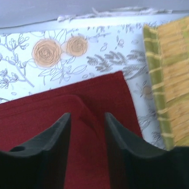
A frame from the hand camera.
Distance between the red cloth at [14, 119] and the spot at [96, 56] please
13.3 centimetres

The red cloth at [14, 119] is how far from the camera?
22.1 centimetres

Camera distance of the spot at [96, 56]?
21.8 centimetres

